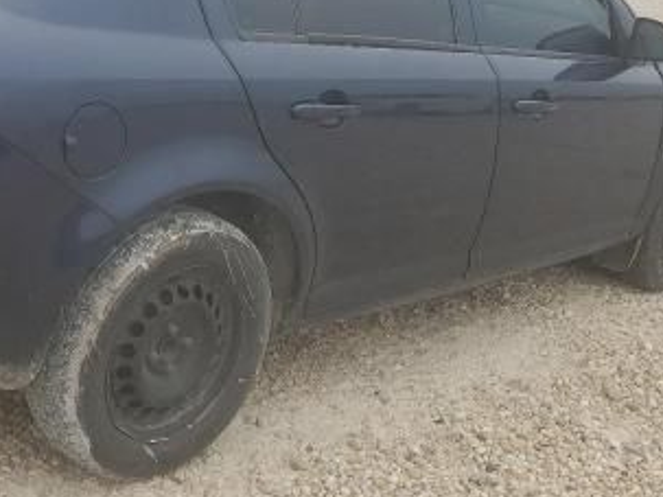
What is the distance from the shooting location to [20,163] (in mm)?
2209

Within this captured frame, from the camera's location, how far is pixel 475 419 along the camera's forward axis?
348 cm

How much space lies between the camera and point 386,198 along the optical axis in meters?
3.14

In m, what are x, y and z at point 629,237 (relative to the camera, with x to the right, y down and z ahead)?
(1.16, -0.05, 4.51)

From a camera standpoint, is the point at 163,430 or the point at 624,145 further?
the point at 624,145

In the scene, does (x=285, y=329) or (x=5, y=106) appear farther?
(x=285, y=329)

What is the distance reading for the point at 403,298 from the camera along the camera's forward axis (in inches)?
135

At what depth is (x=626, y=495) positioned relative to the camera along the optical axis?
3.20 meters

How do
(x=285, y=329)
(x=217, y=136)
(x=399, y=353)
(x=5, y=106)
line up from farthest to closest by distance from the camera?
(x=399, y=353) > (x=285, y=329) > (x=217, y=136) > (x=5, y=106)

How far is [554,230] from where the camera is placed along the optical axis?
3.96 meters

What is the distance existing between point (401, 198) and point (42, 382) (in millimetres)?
1198

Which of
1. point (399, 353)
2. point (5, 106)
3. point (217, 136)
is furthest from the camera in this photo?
point (399, 353)

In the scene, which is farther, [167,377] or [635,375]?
[635,375]

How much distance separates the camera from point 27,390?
8.38 ft

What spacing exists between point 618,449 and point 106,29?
6.64ft

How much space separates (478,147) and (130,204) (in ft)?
4.44

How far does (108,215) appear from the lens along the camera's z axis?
2.38 metres

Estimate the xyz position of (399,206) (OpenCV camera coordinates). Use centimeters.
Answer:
(19, -12, 320)

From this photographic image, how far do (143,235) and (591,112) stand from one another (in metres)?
1.98

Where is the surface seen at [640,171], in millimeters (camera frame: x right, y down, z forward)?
(1164, -299, 4346)

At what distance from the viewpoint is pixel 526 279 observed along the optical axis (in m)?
4.74

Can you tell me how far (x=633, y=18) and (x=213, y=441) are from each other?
7.90 feet

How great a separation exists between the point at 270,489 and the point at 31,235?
1.01 metres
